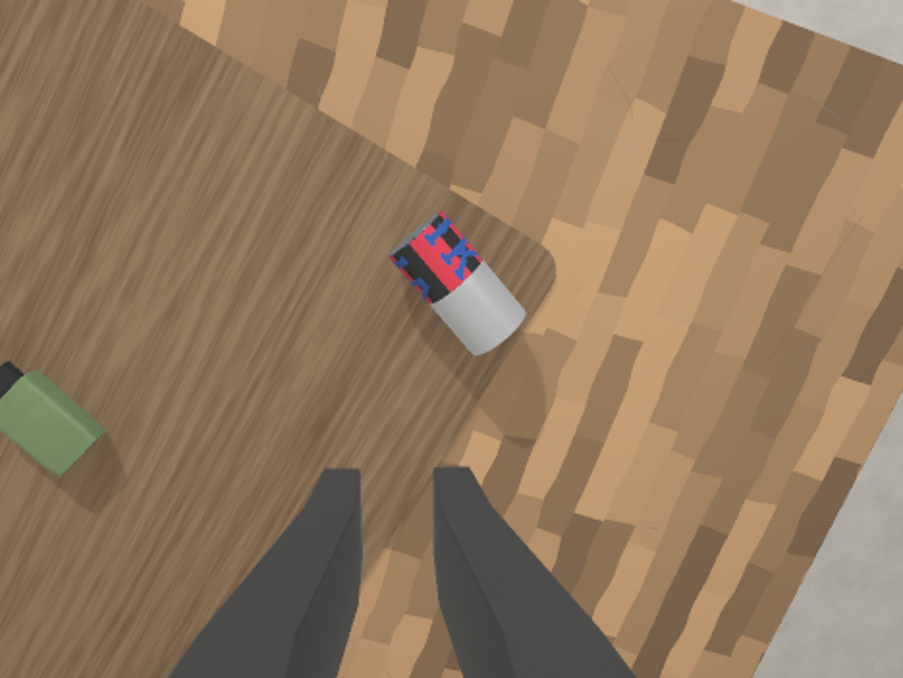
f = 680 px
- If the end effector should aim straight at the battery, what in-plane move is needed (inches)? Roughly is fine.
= 1 to the right, 1 up
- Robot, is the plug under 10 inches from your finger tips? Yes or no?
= Yes
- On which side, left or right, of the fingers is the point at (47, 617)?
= left
